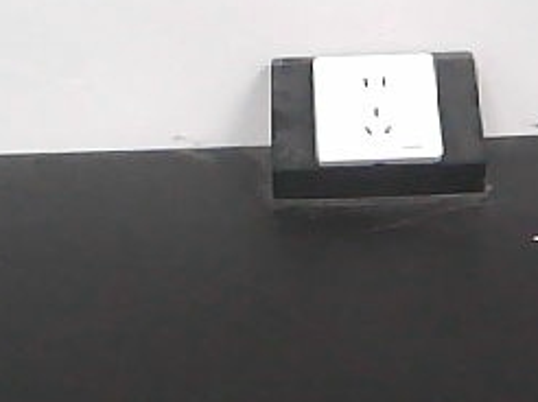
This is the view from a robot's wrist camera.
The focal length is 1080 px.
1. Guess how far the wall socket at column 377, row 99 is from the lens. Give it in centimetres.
About 74.4 cm from the camera.
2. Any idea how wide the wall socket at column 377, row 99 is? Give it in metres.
It's about 0.084 m across.
